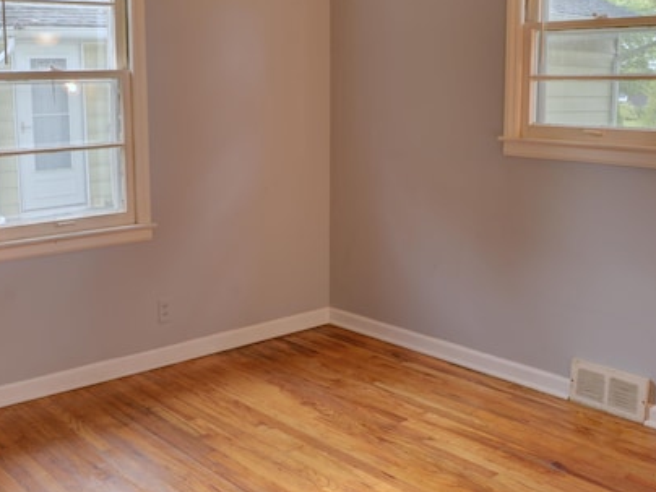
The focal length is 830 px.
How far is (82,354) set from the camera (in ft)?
13.0

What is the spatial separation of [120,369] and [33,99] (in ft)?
4.55

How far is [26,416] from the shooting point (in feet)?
11.9

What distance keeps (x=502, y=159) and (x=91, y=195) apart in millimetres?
1981

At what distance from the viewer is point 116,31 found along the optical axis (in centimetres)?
386

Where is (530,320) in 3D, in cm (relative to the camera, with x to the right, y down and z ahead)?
(96, 35, 407)

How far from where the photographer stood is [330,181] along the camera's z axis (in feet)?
16.2

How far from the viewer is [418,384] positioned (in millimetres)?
4107

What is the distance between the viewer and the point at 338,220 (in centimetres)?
492

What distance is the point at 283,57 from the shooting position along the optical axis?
15.0 ft

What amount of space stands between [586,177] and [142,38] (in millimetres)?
2150

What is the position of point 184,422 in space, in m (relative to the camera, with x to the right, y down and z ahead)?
(-0.62, 0.77, 3.61)

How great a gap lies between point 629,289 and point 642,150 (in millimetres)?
610

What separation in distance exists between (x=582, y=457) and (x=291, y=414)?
1.20 meters

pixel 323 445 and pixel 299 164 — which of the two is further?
pixel 299 164

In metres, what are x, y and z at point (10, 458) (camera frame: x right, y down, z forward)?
(-1.25, 0.84, 3.23)

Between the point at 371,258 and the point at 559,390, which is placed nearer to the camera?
the point at 559,390

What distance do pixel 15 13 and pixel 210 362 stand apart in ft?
6.48

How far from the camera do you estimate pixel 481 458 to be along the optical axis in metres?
3.34

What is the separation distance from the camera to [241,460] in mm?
3283

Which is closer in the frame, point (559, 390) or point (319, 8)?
point (559, 390)
